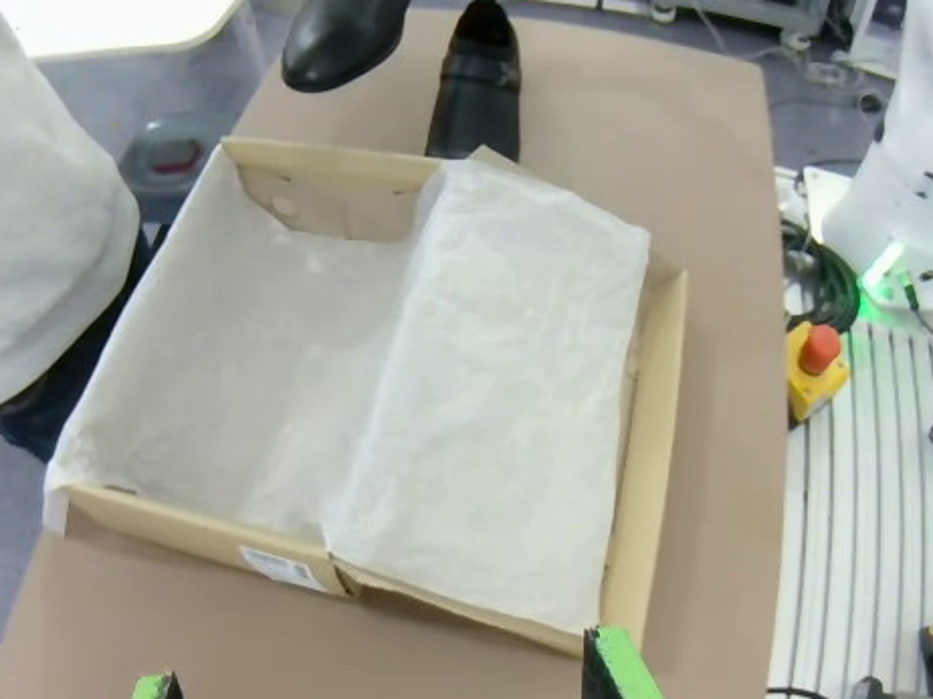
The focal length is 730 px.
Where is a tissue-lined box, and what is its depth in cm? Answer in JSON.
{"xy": [392, 372], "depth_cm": 49.4}
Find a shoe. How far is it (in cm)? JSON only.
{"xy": [477, 106], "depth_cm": 65.2}
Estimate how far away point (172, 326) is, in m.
0.578
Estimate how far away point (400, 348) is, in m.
0.501
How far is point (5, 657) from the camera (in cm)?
54.5
